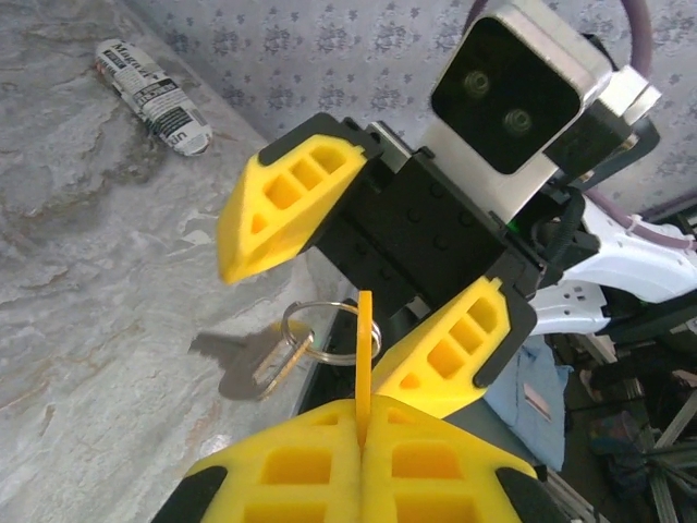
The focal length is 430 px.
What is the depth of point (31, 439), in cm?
32.0
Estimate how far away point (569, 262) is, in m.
0.30
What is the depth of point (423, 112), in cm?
65.4
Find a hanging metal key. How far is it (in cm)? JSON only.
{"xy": [258, 365], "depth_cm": 48.5}
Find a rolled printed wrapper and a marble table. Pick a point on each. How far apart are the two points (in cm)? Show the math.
Rolled printed wrapper: pixel (151, 93), depth: about 50.7 cm
Marble table: pixel (76, 272), depth: about 39.5 cm
Difference in the image plane: about 21.3 cm
Depth difference = 50.7 - 39.5 = 11.2 cm
Distance = sqrt(difference in the image plane^2 + depth difference^2) = sqrt(21.3^2 + 11.2^2) = 24.1 cm
